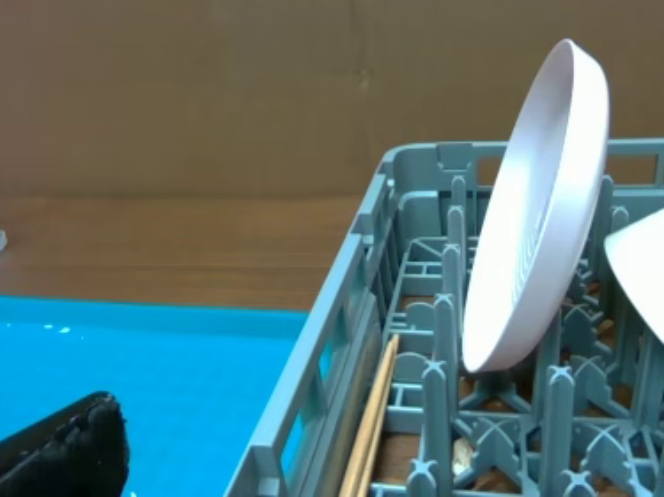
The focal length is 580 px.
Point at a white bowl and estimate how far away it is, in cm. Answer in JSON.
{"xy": [526, 285], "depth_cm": 24.0}
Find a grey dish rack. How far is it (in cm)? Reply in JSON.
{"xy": [601, 444], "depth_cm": 27.6}
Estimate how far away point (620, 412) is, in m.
0.311
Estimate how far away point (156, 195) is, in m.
0.689
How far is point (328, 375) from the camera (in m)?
0.282
